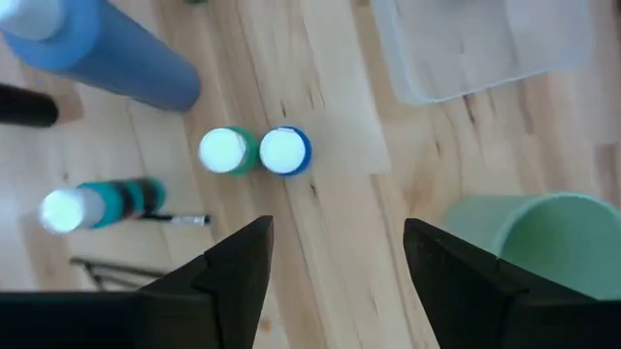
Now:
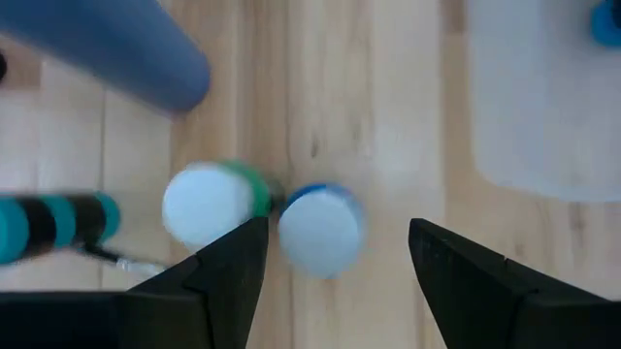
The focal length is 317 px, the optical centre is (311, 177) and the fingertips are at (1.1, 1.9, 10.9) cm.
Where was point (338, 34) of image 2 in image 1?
[279, 24]
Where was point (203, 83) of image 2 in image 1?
[196, 83]
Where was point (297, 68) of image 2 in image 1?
[257, 55]
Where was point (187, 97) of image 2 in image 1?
[188, 94]
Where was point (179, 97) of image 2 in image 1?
[182, 95]
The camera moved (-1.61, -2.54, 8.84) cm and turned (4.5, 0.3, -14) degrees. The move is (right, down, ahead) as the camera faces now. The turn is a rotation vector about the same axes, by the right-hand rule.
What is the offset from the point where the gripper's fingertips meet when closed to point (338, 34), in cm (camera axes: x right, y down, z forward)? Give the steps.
Same point in image 1: (279, 24)
Lens distortion: small
Without the rotation = (279, 24) rotated by (-4.5, -0.3, 14) degrees = (312, 50)
Disparity in x = 312 - 338 = -26 px
Pixels from centre = 312 - 311 = 1 px
Depth = (focal length * move right - pixels from centre * move ahead) / disparity = (317 * (-1.61) - 1 * 8.84) / (-26) = (-510.37 - 8.84) / (-26) = -519.21 / (-26) = 20.0 cm
Right of the camera = (x - centre x) * depth / focal length = (338 - 311) * 20.0 / 317 = 1.7 cm
Down from the camera = (y - centre y) * depth / focal length = (34 - 177) * 20.0 / 317 = -9.0 cm
Offset = (right, down, depth) - fingertips = (1.7, -9.0, 20.0) - (1.1, 1.9, 10.9) = (0.6, -10.9, 9.1) cm
Would the fingertips close on that exact spot? no
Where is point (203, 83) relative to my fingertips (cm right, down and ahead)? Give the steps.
Same point in image 1: (196, 83)
Lens distortion: small
Without the rotation = (196, 83) rotated by (-4.5, -0.3, 14) degrees = (219, 85)
Disparity in x = 219 - 203 = 16 px
Pixels from centre = 219 - 311 = -92 px
Depth = (focal length * move right - pixels from centre * move ahead) / disparity = (317 * (-1.61) - (-92) * 8.84) / 16 = (-510.37 - (-813.28)) / 16 = 302.91 / 16 = 18.9 cm
Right of the camera = (x - centre x) * depth / focal length = (203 - 311) * 18.9 / 317 = -6.4 cm
Down from the camera = (y - centre y) * depth / focal length = (83 - 177) * 18.9 / 317 = -5.6 cm
Offset = (right, down, depth) - fingertips = (-6.4, -5.6, 18.9) - (1.1, 1.9, 10.9) = (-7.5, -7.5, 8.0) cm
Would the fingertips close on that exact spot? no
